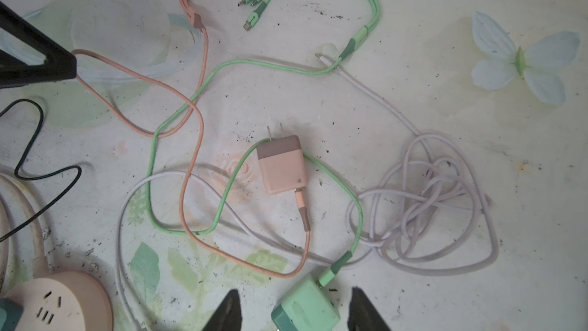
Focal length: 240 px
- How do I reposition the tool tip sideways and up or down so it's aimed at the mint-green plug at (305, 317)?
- 1.1 cm to the right and 10.6 cm down.
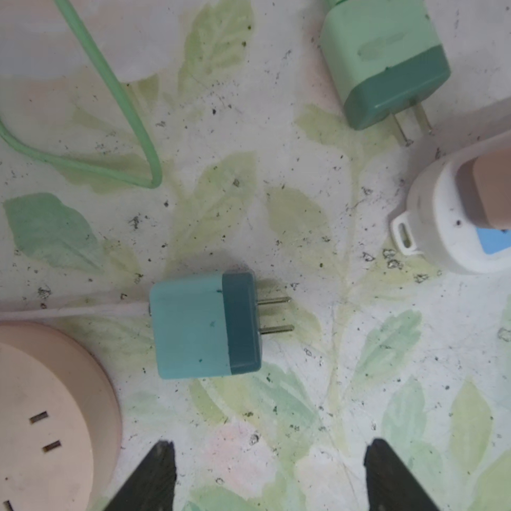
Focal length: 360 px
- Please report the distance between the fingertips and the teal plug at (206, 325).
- 6.7 cm.
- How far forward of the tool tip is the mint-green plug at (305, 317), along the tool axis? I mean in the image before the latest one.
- 6.2 cm.
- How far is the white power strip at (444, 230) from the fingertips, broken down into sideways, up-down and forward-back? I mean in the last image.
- 7.4 cm to the right, 3.1 cm up and 7.6 cm forward.
